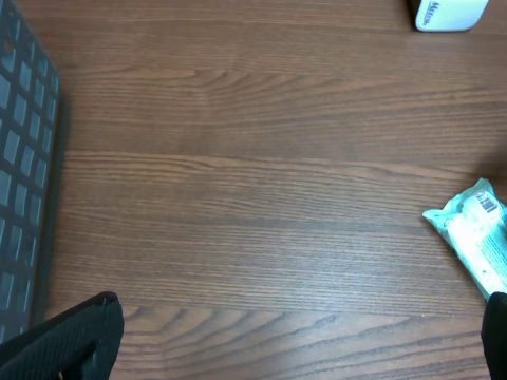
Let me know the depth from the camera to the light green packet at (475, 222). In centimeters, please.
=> 33.3
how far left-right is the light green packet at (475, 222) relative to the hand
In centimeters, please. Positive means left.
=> -17.5
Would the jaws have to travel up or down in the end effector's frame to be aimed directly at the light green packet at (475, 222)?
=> down
